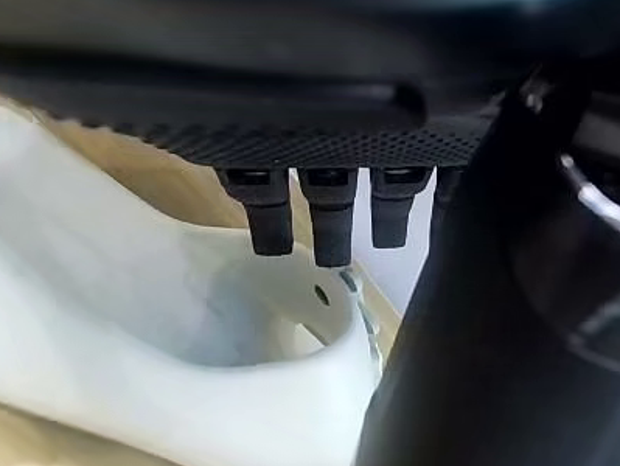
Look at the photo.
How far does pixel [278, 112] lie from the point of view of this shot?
approx. 6.3 cm
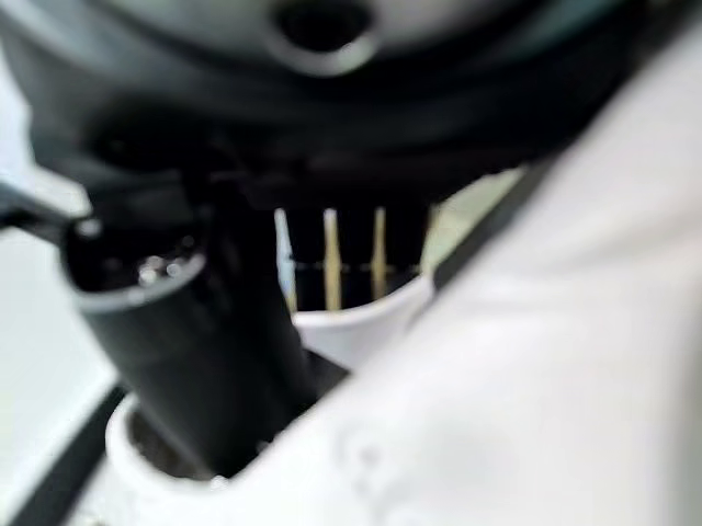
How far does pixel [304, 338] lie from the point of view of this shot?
approx. 12.4 cm
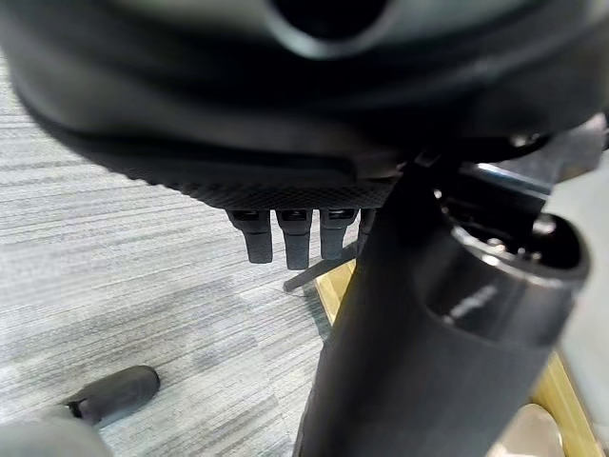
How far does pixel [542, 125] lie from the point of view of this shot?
approx. 5.0 cm
